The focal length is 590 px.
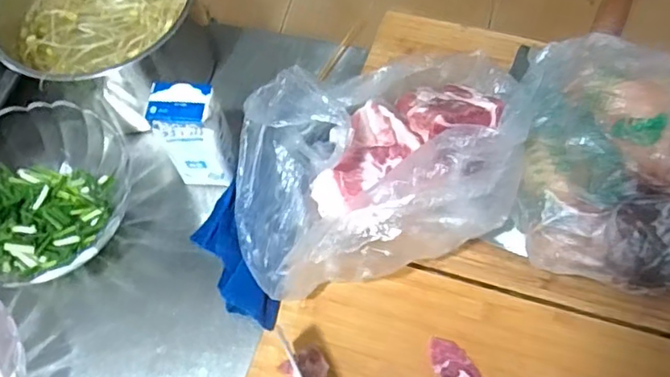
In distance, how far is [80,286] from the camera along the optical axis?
1.947ft

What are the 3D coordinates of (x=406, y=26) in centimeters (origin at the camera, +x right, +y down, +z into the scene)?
(8.4, -19.1, 70.0)

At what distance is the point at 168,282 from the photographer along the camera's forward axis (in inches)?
23.38

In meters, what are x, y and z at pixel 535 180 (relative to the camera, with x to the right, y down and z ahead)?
(0.175, -0.007, 0.517)

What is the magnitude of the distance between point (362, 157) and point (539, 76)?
0.621 ft

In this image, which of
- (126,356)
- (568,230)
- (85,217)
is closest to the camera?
(568,230)

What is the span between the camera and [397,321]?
531 mm

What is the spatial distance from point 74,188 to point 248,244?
0.23 m

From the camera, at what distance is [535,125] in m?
0.54

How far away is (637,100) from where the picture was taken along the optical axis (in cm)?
48.2

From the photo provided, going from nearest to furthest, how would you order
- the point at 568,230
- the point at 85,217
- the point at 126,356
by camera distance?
the point at 568,230
the point at 126,356
the point at 85,217

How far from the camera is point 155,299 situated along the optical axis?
0.59 m

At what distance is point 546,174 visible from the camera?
0.51 m

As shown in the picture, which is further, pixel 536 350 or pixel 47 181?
pixel 47 181

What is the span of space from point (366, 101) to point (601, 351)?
311 mm

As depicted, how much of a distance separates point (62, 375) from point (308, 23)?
5.258 ft

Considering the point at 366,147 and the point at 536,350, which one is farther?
the point at 366,147

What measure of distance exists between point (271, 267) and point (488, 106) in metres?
0.25

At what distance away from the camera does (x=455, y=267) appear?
55.9cm

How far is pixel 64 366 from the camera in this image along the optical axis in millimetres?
554

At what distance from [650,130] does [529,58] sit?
15.3 cm

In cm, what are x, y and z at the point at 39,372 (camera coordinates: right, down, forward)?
(-27.6, 17.2, 55.0)

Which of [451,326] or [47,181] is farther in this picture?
[47,181]
